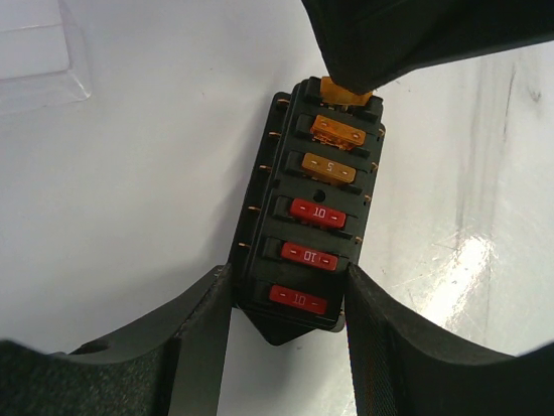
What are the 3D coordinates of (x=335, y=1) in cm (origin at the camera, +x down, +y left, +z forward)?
(-4.6, -1.3, 9.0)

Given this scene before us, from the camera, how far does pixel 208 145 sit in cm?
16.7

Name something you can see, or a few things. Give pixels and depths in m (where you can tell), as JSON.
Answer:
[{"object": "fuse box", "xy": [308, 233], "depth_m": 0.141}, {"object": "clear plastic lid", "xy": [21, 45]}]

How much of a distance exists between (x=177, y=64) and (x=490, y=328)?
179 mm

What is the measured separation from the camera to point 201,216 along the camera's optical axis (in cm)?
16.2

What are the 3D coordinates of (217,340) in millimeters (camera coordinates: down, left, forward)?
(39, 18, 116)

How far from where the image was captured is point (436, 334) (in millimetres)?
81

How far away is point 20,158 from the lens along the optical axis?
15.7 centimetres

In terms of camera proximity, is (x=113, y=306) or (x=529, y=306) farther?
(x=529, y=306)

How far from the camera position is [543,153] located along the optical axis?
19.0 cm

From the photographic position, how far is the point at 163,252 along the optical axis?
15.7 centimetres

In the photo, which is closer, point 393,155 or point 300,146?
point 300,146

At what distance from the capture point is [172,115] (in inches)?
6.61

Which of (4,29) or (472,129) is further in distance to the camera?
(472,129)

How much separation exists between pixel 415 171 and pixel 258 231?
3.24 inches

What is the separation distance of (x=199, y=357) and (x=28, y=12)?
16.2 cm

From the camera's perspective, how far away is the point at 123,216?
0.517ft

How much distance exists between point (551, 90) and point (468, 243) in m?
0.095
